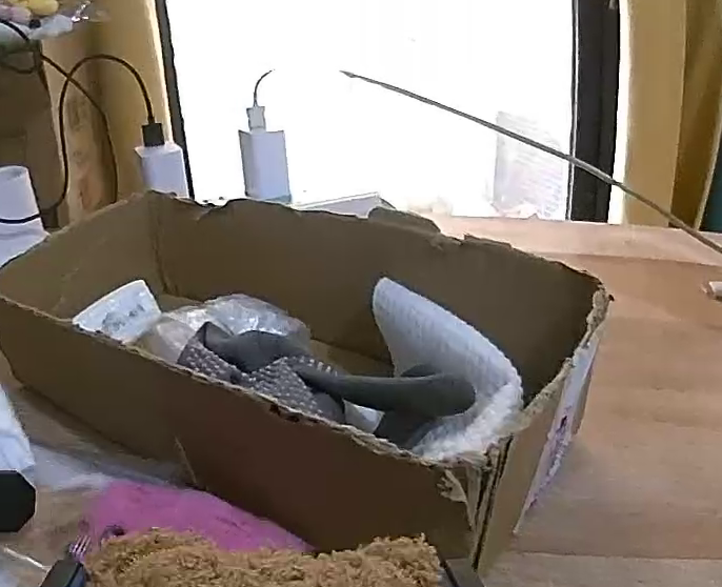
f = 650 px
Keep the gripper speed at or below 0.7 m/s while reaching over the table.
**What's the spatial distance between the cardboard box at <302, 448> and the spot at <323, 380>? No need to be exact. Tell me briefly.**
About 7 cm apart.

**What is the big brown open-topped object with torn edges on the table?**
A cardboard box

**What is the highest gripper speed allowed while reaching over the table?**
0.7 m/s

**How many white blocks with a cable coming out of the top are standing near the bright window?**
There are two of them.

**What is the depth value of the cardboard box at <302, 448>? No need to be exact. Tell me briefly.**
It's 17 cm away.

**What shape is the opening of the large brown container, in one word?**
Rectangular

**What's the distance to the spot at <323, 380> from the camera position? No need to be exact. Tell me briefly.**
It's about 24 cm away.

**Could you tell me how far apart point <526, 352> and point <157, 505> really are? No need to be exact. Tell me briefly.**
Approximately 16 cm.

